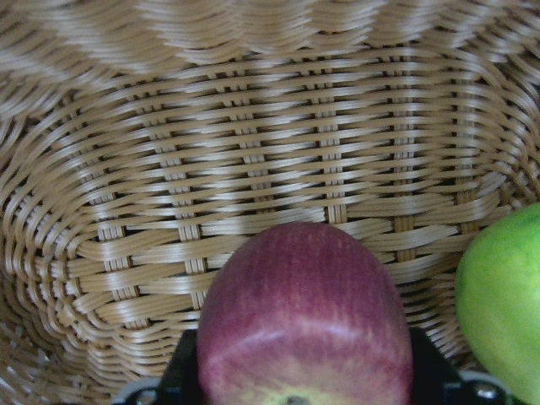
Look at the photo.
In this wrist-cam shot, is the basket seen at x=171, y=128 on the left or the right side of the fingers?
Answer:
left
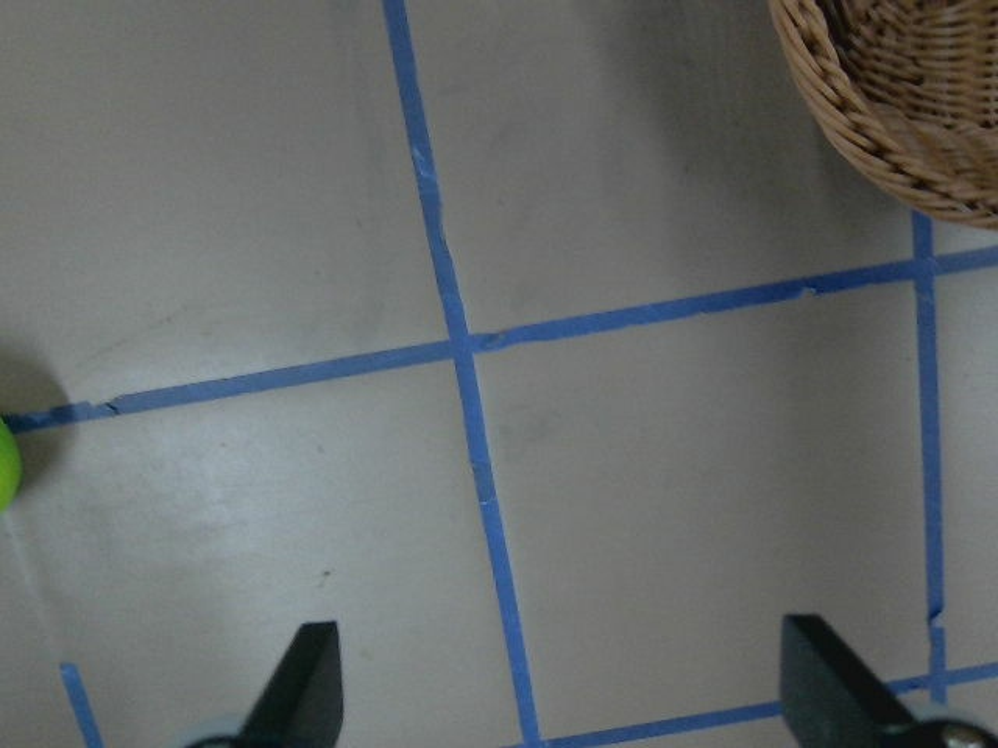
In this wrist-cam shot, is the basket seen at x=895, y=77 on the left or the right side of the fingers?
Answer:
right
